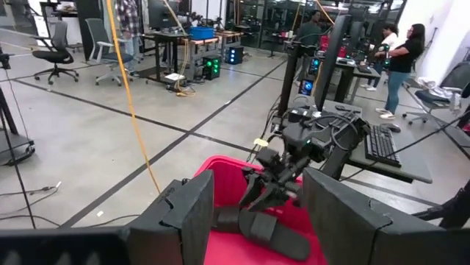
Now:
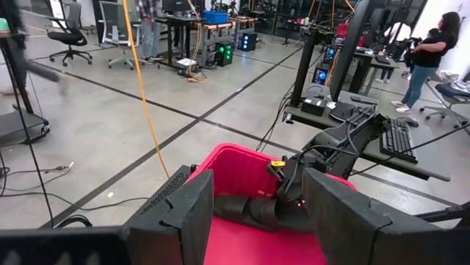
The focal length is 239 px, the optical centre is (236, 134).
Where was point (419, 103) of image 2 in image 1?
[401, 109]
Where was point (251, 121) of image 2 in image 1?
[241, 133]
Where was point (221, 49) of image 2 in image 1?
[208, 63]
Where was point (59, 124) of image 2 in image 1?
[45, 144]
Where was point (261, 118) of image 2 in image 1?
[250, 130]
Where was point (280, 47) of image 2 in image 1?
[266, 59]
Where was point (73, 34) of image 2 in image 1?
[58, 52]
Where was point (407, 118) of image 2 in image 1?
[389, 124]
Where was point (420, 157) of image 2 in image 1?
[402, 161]
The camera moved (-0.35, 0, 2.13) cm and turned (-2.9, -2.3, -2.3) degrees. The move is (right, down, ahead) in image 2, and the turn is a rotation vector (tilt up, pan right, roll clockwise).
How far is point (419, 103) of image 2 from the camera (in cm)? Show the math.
Match in image 1: (401, 109)
Lens distortion: small
Corrected for the turn = (401, 109) rotated by (2.9, 2.3, 2.3) degrees = (418, 103)
Disparity in x = 418 − 419 = -1 px, too small to triangulate
Estimated depth ≈ 414.5 cm
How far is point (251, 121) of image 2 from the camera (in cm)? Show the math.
Match in image 1: (241, 133)
Lens distortion: small
Corrected for the turn = (241, 133) rotated by (2.9, 2.3, 2.3) degrees = (251, 121)
Disparity in x = 251 − 251 = 0 px, too small to triangulate
Estimated depth ≈ 316.9 cm
